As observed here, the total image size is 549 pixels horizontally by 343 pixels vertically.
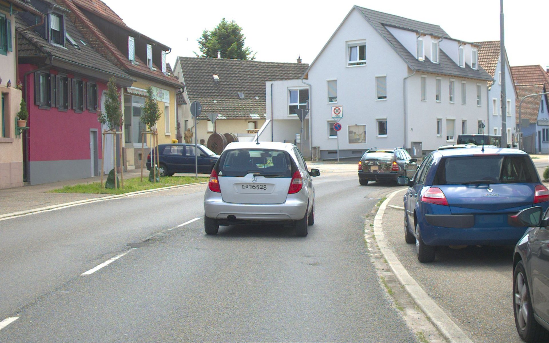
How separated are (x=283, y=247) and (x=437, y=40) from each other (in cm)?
6058

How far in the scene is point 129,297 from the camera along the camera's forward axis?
32.5ft

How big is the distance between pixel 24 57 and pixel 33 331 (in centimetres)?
2629

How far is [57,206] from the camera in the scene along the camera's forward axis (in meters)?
22.9

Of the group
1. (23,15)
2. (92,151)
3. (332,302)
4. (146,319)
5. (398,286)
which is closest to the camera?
(146,319)

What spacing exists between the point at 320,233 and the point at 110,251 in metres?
4.46

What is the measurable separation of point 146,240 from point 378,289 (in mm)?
5876

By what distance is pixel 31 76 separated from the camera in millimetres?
33604

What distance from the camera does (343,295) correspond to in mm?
10250

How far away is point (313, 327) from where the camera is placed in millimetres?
8266

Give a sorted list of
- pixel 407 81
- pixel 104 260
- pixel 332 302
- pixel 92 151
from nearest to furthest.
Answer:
pixel 332 302
pixel 104 260
pixel 92 151
pixel 407 81

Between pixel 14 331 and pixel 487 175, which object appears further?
pixel 487 175

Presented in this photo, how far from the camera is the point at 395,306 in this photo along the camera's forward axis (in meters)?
9.56

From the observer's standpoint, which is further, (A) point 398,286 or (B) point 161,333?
(A) point 398,286

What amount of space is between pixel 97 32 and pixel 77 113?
9.42 metres

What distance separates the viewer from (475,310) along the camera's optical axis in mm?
8910

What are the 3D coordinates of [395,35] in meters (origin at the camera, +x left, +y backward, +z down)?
(-8.75, -70.16, -9.44)

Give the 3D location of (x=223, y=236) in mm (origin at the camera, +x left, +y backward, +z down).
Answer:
(821, -16269, 1137)

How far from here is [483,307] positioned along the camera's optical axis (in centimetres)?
923

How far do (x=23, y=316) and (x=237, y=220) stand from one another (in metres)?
7.47

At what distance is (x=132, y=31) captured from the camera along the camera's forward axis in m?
48.4

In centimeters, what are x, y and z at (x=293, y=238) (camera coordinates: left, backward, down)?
(-34, -1602, 115)
